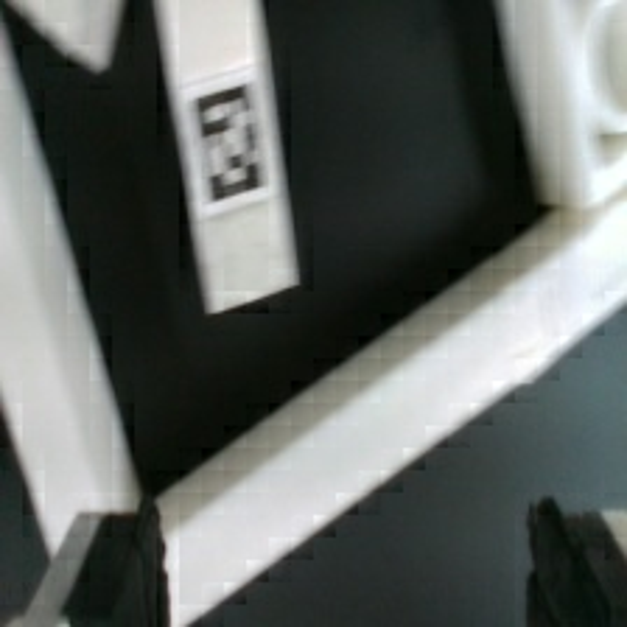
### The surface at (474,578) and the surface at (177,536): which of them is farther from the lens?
surface at (474,578)

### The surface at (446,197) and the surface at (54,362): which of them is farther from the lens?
surface at (446,197)

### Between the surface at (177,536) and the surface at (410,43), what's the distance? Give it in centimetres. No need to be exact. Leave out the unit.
14

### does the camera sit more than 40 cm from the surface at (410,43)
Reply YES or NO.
NO.

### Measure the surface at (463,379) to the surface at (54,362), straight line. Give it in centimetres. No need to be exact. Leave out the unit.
15

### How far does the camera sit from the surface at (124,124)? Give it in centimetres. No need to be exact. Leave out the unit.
17

